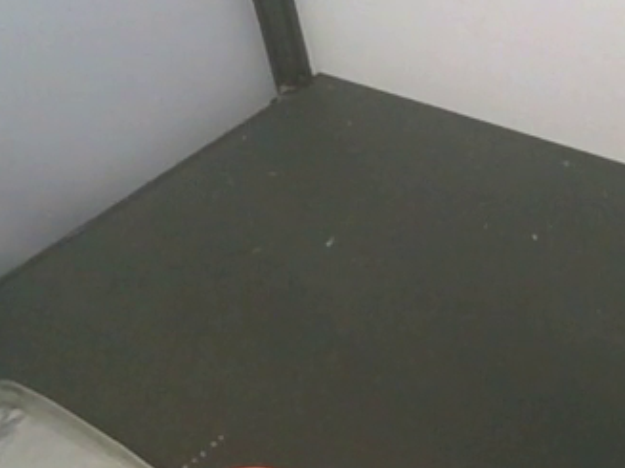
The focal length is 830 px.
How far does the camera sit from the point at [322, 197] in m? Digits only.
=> 0.675
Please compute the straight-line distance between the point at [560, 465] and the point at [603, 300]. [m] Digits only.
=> 0.136
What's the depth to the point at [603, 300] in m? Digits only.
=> 0.517
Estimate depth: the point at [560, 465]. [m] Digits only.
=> 0.424
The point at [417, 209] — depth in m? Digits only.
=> 0.638
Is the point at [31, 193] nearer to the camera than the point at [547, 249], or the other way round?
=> point at [547, 249]
